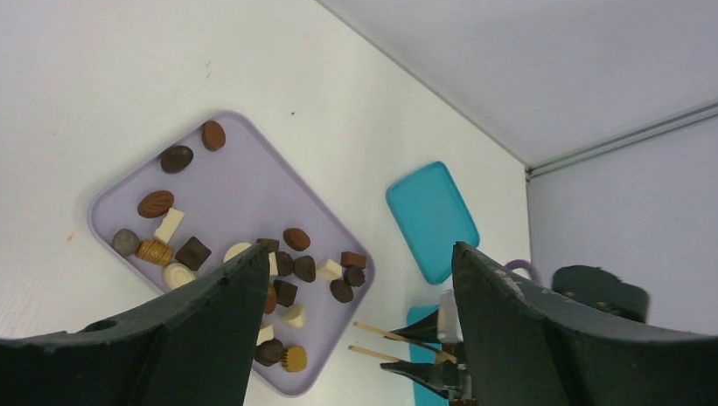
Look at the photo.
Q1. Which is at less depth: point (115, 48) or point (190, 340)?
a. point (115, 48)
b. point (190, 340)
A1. b

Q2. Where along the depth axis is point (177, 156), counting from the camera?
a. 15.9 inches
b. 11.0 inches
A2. a

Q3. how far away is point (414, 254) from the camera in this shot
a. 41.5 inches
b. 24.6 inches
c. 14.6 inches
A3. b

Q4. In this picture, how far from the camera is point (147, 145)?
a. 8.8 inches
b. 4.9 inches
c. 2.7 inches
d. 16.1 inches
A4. d

